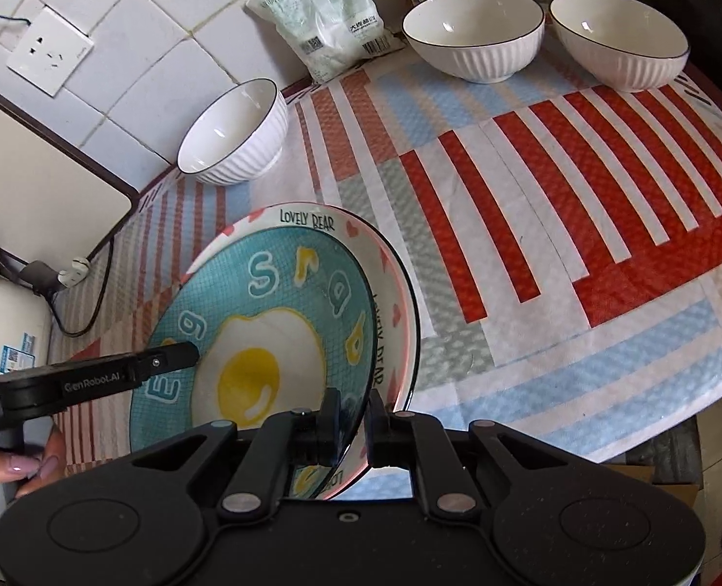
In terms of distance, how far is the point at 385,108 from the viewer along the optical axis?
295mm

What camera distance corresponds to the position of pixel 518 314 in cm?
19.3

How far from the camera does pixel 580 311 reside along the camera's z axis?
178mm

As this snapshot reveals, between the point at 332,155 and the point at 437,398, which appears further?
the point at 332,155

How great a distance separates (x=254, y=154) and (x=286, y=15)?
0.163m

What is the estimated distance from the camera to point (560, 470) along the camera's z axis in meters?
0.060

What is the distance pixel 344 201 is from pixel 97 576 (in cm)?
27.0

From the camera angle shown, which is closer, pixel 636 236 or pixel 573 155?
pixel 636 236

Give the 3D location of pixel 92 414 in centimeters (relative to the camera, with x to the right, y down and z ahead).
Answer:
(-33.9, 14.8, 34.6)

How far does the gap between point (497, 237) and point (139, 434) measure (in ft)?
0.856

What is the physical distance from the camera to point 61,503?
4.0cm

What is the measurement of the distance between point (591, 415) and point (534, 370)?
42 millimetres

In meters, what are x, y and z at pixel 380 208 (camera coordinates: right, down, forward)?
(0.014, -0.061, 0.257)

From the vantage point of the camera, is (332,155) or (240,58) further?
(240,58)

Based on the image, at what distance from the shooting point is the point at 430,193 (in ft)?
0.803

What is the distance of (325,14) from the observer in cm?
28.1

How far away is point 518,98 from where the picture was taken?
0.244 m

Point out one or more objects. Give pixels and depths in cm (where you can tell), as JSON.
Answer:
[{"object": "white Lovely Bear plate", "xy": [393, 290], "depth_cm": 17.2}, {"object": "board", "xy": [28, 175]}, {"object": "woven striped cloth", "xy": [550, 199], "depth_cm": 20.7}, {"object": "bag", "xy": [324, 19], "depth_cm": 28.4}, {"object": "egg plate", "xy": [257, 339], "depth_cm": 21.3}]
